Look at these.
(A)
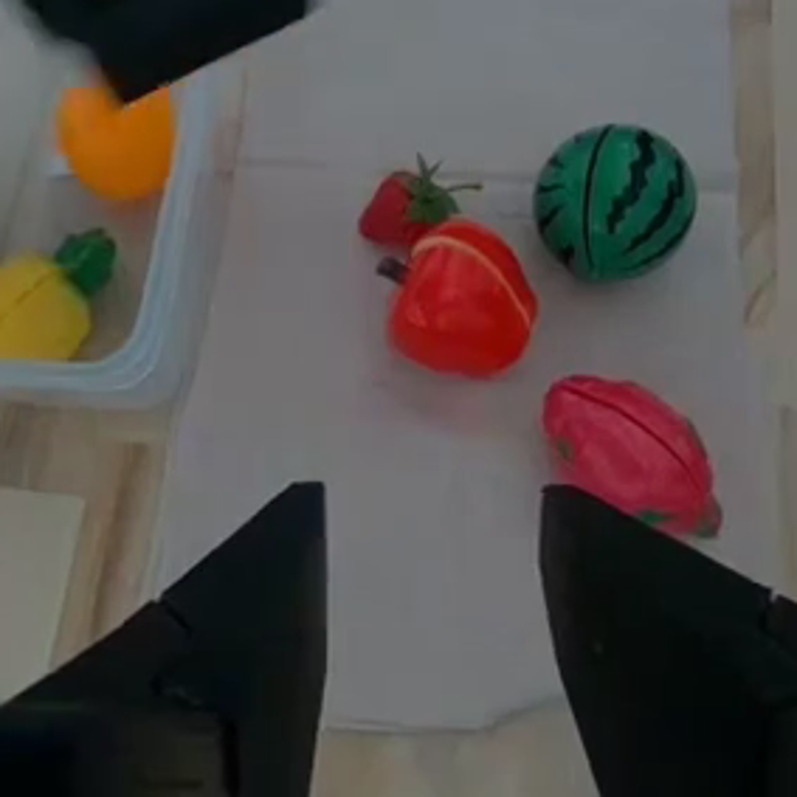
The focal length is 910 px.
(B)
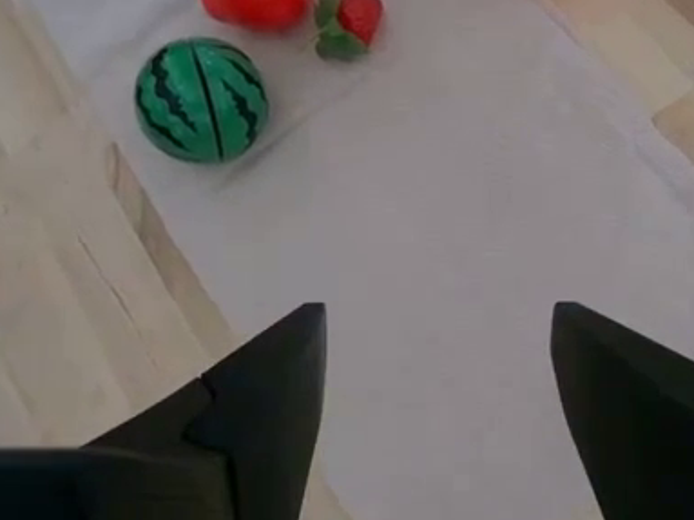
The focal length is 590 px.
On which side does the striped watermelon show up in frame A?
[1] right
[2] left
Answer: 1
